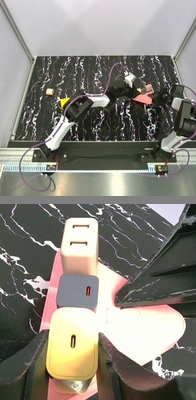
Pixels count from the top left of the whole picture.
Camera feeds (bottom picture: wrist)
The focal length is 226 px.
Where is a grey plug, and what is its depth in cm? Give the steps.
Location: (76, 290)
Edge pixels: (57, 289), (97, 293)
Size in the image = √((97 − 57)² + (293 − 289)²) = 40 px
Real size ≈ 2.8 cm
Distance = focal length × real size ÷ size in the image = 226 × 2.8 ÷ 40 = 15.8 cm
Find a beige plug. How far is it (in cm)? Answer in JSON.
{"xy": [80, 247], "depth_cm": 16.0}
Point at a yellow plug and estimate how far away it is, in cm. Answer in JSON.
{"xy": [72, 349], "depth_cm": 12.3}
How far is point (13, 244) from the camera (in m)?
0.238
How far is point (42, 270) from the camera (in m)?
0.237
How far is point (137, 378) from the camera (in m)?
0.074
